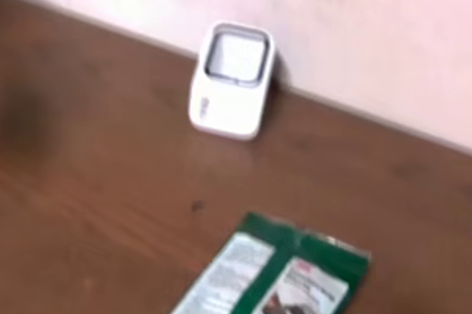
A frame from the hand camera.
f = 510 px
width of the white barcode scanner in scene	87 mm
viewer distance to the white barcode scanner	621 mm
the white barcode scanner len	145 mm
